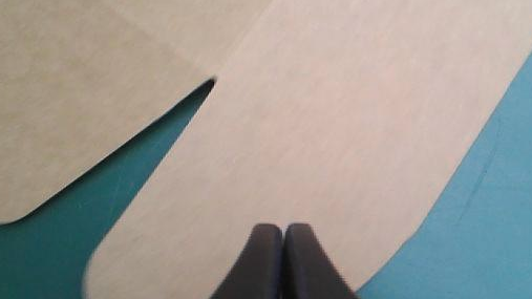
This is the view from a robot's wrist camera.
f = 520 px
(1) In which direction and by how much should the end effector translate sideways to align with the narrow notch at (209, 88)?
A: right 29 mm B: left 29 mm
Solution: B
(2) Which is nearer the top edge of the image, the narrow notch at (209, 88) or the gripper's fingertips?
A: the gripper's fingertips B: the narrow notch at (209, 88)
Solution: B
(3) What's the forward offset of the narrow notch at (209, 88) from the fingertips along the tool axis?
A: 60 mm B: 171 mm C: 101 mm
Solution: C
